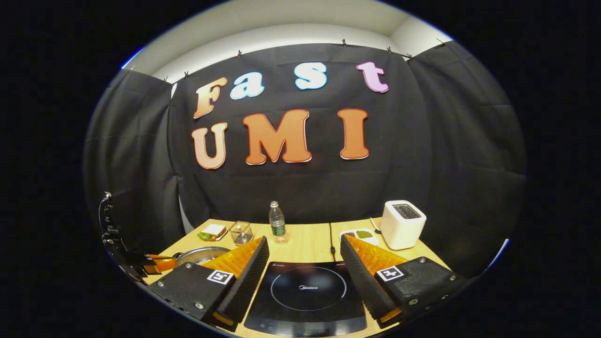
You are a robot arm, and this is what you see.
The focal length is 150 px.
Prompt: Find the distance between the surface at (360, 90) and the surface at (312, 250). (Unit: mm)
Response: 952

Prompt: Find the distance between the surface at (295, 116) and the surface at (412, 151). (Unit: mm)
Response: 728

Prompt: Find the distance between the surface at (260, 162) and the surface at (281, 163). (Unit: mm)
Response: 117

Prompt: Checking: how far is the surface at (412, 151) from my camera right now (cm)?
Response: 71.6

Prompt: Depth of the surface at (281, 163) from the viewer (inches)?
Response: 31.2

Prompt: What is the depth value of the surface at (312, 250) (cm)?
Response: 53.2

